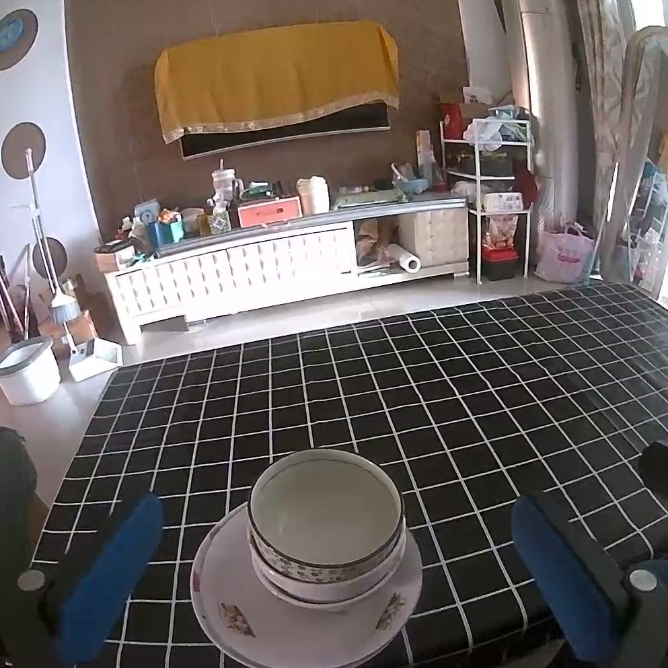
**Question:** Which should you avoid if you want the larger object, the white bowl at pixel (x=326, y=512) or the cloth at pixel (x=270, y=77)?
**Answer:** The white bowl.

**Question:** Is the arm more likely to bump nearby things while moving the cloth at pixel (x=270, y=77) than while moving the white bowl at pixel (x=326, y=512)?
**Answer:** Yes.

